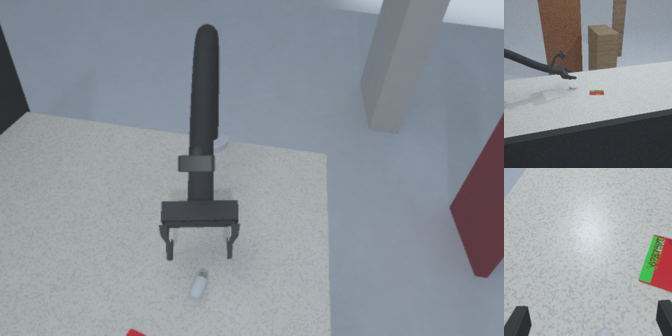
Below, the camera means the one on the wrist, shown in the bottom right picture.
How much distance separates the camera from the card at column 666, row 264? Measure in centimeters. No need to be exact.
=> About 26 cm from the camera.
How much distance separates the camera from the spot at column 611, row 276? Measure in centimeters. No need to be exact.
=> About 26 cm from the camera.
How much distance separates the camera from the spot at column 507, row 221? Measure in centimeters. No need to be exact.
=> About 34 cm from the camera.
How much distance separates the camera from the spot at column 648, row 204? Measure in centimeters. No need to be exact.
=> About 34 cm from the camera.
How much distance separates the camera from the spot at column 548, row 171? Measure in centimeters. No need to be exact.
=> About 44 cm from the camera.
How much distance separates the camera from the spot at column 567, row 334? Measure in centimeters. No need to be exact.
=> About 22 cm from the camera.
